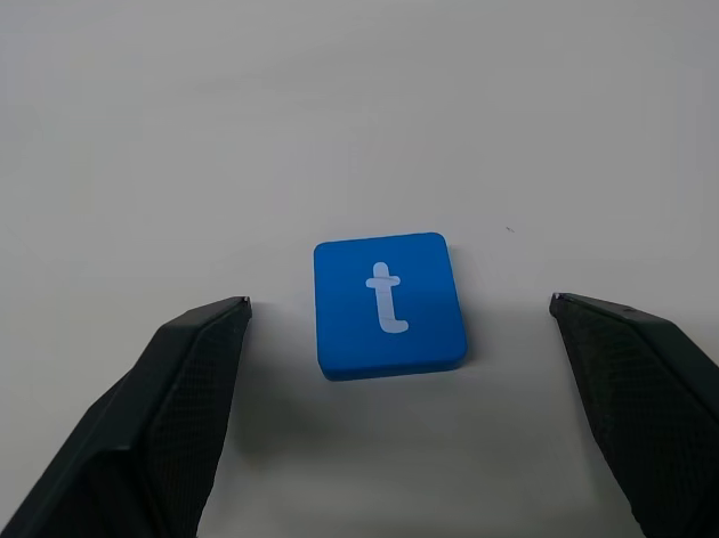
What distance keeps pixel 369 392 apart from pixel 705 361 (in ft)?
0.194

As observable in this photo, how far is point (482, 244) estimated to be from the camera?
4.42 inches

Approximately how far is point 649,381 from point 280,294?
0.075 meters

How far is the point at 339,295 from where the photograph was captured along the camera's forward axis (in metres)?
0.097

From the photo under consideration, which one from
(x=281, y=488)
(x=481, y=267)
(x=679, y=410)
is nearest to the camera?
(x=679, y=410)

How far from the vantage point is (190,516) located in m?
0.068

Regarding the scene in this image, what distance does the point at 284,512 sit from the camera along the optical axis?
0.083 m

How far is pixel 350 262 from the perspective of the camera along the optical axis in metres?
0.101

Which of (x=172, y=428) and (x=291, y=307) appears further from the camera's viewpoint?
(x=291, y=307)

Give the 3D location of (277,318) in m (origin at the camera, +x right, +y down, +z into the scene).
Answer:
(-0.019, 0.012, 0.105)

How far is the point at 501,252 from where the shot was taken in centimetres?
11.1

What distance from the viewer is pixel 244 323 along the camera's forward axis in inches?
3.40

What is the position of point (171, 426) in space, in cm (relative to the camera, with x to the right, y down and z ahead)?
(-2.6, 2.2, 6.2)

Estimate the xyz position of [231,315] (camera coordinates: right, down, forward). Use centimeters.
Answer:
(-2.4, 0.9, 8.4)

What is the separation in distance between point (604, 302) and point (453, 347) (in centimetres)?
3.1

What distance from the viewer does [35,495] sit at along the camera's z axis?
0.054 meters

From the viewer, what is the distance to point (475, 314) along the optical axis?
0.104 meters

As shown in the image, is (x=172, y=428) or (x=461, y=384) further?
(x=461, y=384)

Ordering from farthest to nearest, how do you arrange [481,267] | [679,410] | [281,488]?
[481,267] > [281,488] > [679,410]

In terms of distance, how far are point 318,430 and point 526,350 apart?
48mm

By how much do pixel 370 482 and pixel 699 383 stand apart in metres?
0.057

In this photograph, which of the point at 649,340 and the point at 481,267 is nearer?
the point at 649,340
